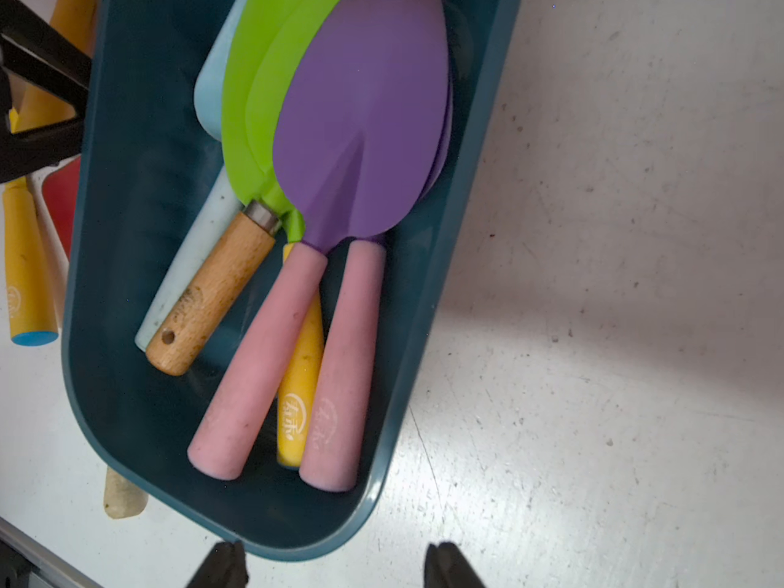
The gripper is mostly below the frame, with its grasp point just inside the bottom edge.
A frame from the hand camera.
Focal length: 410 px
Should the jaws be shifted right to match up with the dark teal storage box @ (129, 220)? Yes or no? No
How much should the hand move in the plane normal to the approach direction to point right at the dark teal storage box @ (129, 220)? Left 10.8 cm, then up 4.2 cm
